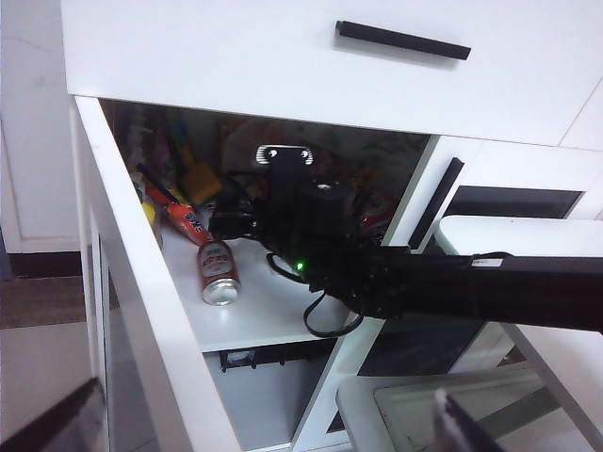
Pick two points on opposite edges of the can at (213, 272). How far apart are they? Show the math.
Actual size ≈ 5.9 cm
Opposite edges: (200, 274), (236, 270)
Size in the image = √((236 - 200)² + (274 - 270)²) = 36 px
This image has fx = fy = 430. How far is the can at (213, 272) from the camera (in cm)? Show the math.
Depth = focal length × actual size / size in the image = 430 × 5.9 / 36 = 70.5 cm
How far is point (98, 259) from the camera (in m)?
0.461
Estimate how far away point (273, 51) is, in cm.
39.4
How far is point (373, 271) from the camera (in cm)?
40.8
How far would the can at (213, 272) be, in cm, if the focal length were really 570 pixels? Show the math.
Depth = focal length × actual size / size in the image = 570 × 5.9 / 36 = 93.4 cm
